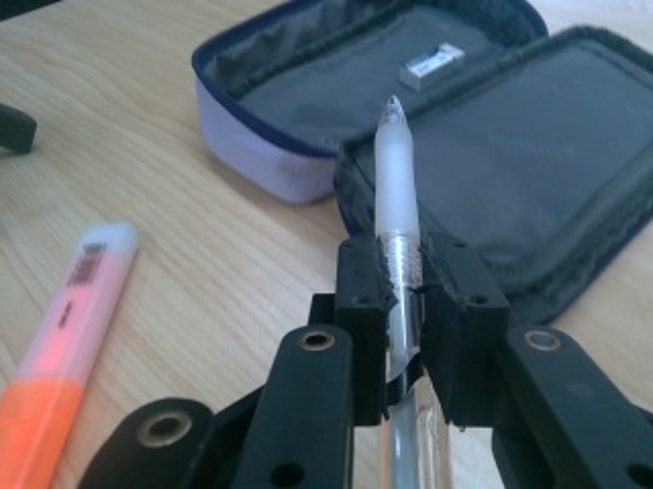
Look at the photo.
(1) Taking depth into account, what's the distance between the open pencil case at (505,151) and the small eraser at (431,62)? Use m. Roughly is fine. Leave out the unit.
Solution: 0.11
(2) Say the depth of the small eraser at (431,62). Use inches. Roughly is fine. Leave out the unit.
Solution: 11
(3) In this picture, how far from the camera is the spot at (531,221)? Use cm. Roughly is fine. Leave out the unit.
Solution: 17
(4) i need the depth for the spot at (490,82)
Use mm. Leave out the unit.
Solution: 224
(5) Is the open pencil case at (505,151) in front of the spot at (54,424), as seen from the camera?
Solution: no
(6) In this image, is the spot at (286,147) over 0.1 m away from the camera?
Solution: yes
